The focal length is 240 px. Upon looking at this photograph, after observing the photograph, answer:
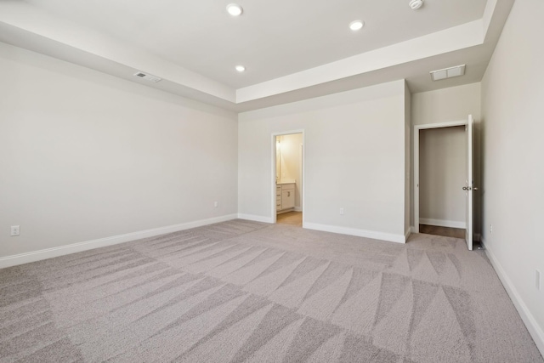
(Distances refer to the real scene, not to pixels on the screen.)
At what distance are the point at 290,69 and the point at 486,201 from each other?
11.9ft

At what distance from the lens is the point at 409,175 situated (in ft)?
14.5

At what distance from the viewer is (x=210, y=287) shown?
234 cm

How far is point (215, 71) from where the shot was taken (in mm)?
4254

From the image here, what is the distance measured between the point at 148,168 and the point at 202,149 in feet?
4.09

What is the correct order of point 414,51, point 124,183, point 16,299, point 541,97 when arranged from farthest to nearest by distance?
point 124,183 → point 414,51 → point 16,299 → point 541,97

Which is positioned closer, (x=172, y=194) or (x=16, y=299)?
(x=16, y=299)

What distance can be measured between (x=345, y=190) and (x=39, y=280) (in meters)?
4.38

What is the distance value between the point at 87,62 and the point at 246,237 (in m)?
3.47

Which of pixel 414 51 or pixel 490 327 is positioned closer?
pixel 490 327

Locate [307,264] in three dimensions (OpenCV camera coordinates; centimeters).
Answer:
(44, 103, 295)

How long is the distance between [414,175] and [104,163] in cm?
541

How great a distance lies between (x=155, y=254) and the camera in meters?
3.32

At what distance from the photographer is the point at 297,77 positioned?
14.0 feet

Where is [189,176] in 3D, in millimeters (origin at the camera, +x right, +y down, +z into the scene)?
(-1686, -105, 4910)

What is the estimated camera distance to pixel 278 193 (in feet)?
21.6

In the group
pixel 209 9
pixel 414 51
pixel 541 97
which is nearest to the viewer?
pixel 541 97

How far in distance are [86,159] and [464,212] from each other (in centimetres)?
686

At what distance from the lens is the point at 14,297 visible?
217cm

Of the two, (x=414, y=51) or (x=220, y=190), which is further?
(x=220, y=190)

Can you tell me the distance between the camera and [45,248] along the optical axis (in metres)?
3.13

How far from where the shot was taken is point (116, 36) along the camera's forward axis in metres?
3.16

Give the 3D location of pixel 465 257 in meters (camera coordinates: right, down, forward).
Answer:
(2.58, 1.01, 3.19)
